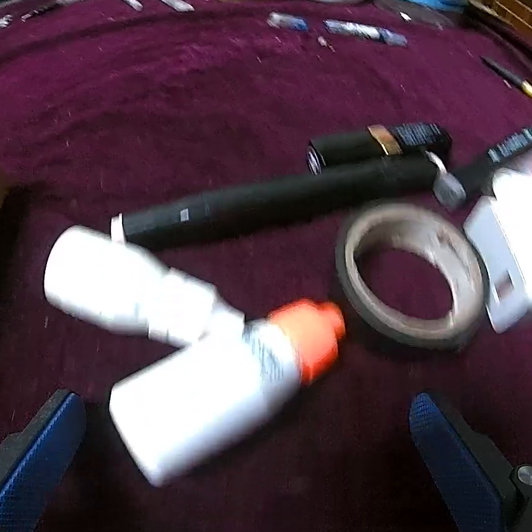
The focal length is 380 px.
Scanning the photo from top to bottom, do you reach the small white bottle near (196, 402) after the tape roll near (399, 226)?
yes

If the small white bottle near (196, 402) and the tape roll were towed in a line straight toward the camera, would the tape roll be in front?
no

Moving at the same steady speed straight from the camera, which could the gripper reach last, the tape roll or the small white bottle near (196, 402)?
the tape roll

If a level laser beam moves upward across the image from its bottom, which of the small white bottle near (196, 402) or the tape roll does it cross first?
the small white bottle

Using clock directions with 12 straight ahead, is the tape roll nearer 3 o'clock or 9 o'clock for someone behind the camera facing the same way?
3 o'clock

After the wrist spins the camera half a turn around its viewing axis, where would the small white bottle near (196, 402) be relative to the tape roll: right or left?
right

